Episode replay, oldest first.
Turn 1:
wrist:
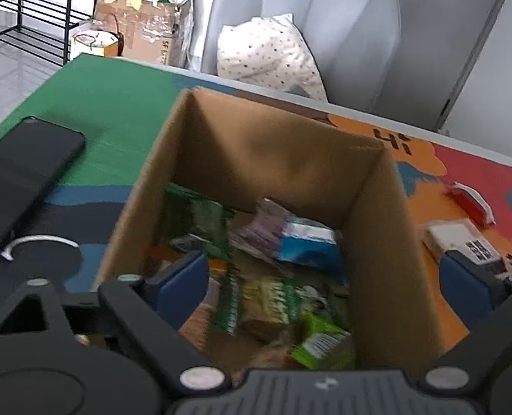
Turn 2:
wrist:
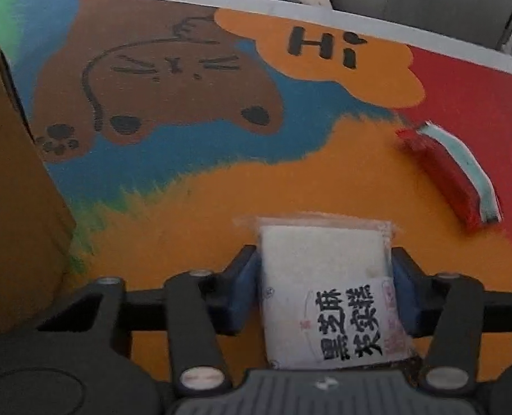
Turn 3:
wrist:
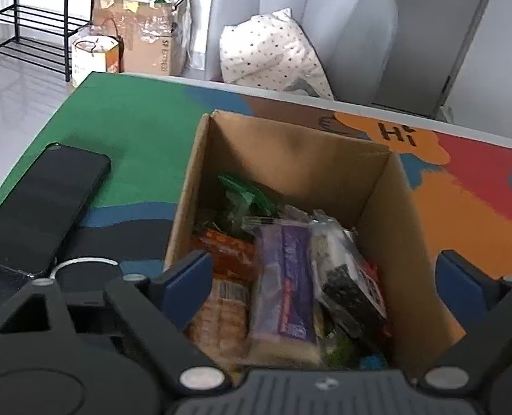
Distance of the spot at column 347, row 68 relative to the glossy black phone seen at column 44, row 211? Approx. 86.3 cm.
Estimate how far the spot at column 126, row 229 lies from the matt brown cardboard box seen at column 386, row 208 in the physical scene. Approx. 21.4 cm.
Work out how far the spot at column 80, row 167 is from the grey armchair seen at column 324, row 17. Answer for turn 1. Approx. 82.9 cm.
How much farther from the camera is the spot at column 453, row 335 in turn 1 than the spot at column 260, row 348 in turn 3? 7.9 cm.
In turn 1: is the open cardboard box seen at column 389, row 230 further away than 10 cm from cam Yes.
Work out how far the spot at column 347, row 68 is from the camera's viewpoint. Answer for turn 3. Approx. 99.5 cm.
